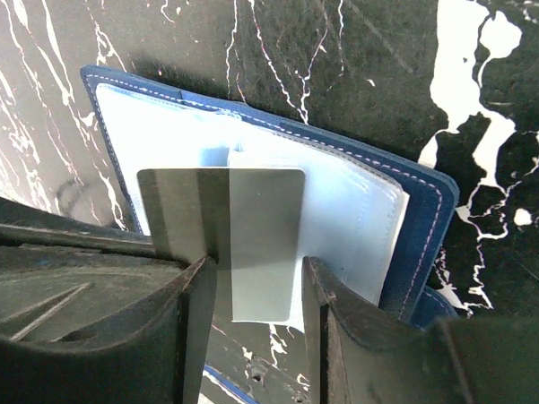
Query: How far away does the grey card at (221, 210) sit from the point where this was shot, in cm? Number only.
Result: 14
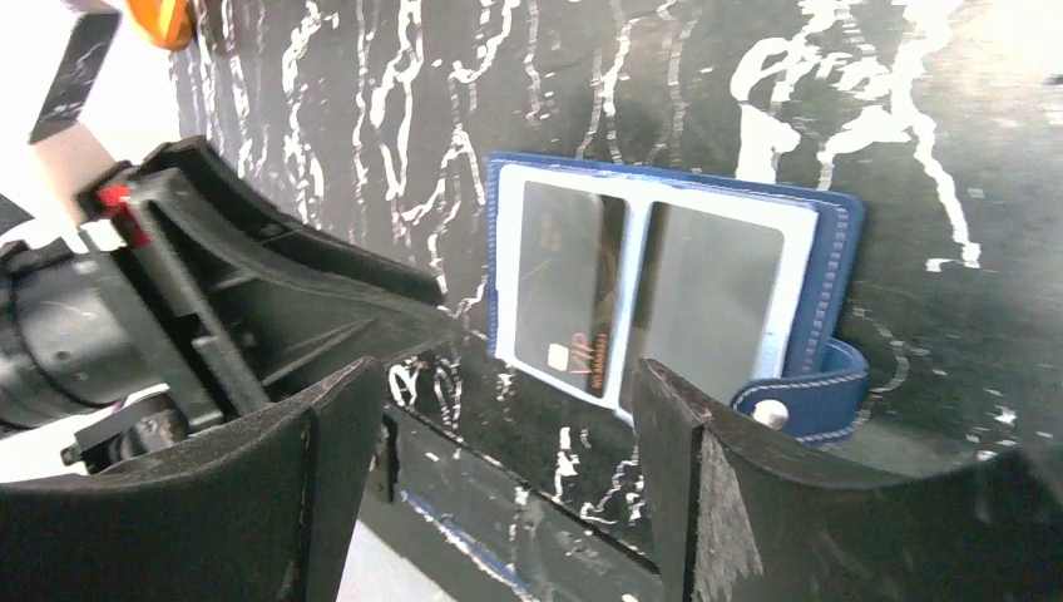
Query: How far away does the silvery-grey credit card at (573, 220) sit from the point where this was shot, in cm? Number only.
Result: 22
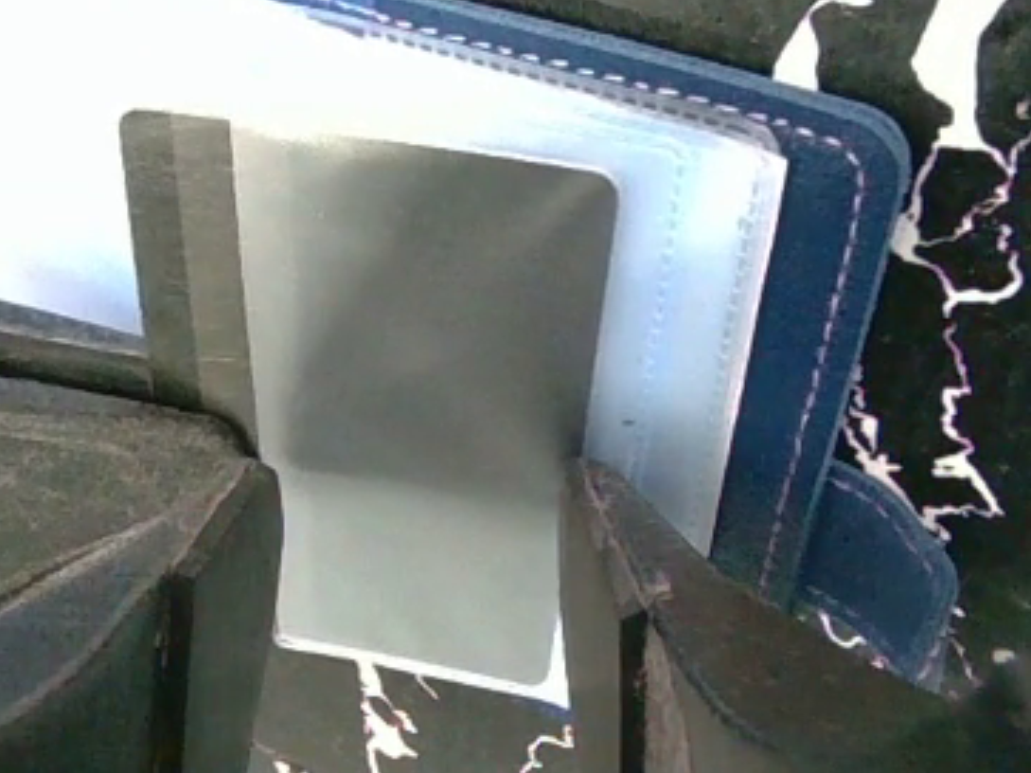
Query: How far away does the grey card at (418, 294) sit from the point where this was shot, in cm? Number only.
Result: 14
